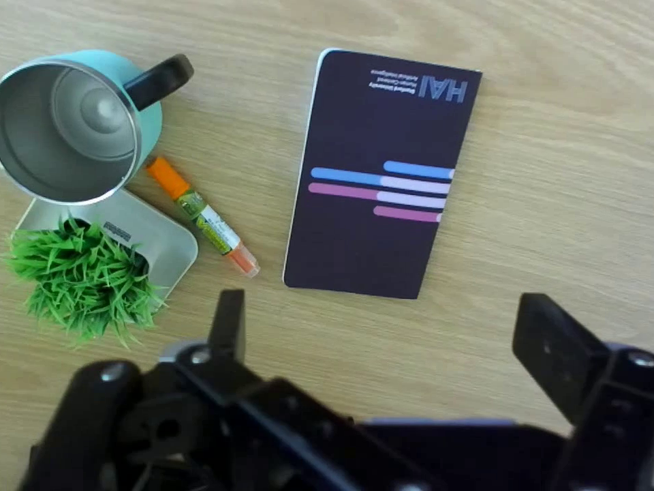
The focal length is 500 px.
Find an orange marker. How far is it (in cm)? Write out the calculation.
Location: (205, 218)
Edge pixels: (152, 162), (256, 273)
Apparent size = sqrt((256 - 152)^2 + (273 - 162)^2) = 152 px
Actual size: about 12.9 cm
Distance from the camera = focal length * actual size / apparent size = 500 * 12.9 / 152 = 42.4 cm
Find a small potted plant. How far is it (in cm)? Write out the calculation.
Location: (86, 279)
Edge pixels: (11, 239), (153, 318)
Apparent size = sqrt((153 - 11)^2 + (318 - 239)^2) = 162 px
Actual size: about 11.7 cm
Distance from the camera = focal length * actual size / apparent size = 500 * 11.7 / 162 = 36.1 cm
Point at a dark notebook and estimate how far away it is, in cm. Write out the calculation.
Location: (358, 253)
Edge pixels: (362, 294), (400, 59)
Apparent size = sqrt((400 - 362)^2 + (294 - 59)^2) = 238 px
Actual size: about 20.5 cm
Distance from the camera = focal length * actual size / apparent size = 500 * 20.5 / 238 = 43.1 cm
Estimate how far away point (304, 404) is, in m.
0.09
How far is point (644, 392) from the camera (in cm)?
9.7
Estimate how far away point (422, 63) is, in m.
0.39
